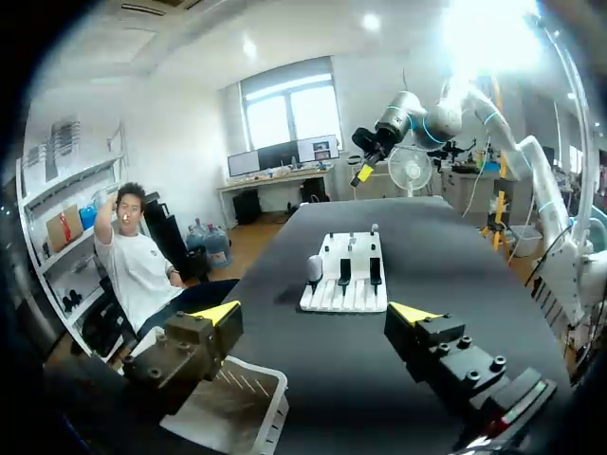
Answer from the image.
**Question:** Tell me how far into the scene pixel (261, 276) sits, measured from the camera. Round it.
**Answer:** About 0.5 m.

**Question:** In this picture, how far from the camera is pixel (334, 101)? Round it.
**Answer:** About 2.6 m.

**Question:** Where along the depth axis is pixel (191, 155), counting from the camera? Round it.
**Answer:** About 2.2 m.

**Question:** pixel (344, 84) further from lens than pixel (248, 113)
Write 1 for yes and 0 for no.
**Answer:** 0

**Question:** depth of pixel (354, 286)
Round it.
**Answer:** About 0.4 m.

